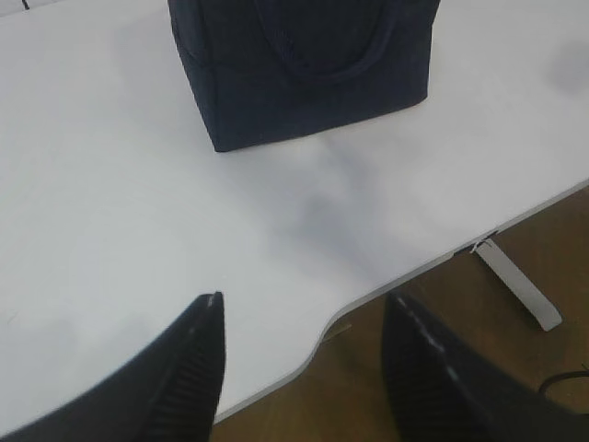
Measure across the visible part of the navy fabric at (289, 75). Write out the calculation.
Actual size ≈ 24.5 cm
Endpoints: (187, 75), (428, 75)
Size in pixels = 428 - 187 = 241 px
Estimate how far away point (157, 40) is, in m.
0.573
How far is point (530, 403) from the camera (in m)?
0.071
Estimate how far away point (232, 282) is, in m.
0.362
